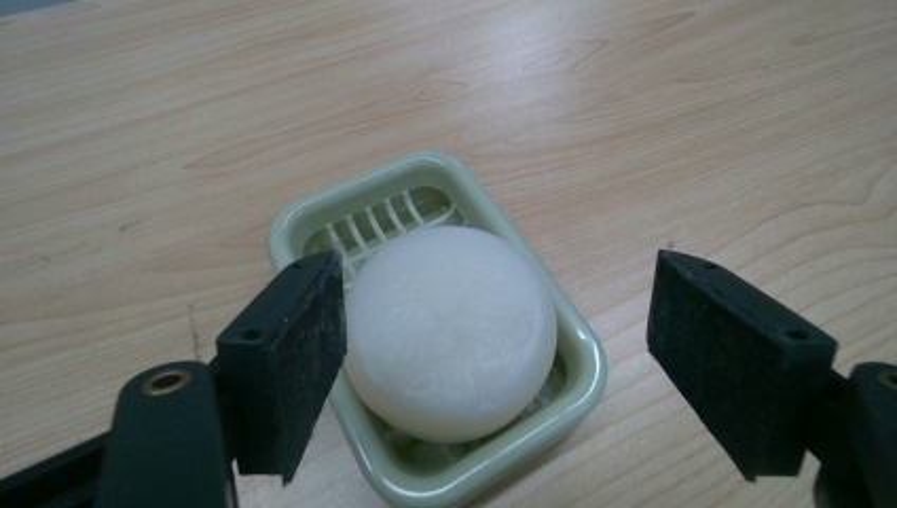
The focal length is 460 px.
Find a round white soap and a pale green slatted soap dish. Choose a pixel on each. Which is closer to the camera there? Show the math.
Round white soap: pixel (449, 305), depth ≈ 13.1 cm
Pale green slatted soap dish: pixel (419, 193), depth ≈ 19.7 cm
Depths: 13.1 < 19.7
Answer: round white soap
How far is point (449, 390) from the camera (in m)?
0.123
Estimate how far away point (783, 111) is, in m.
0.254
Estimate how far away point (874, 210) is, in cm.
21.9
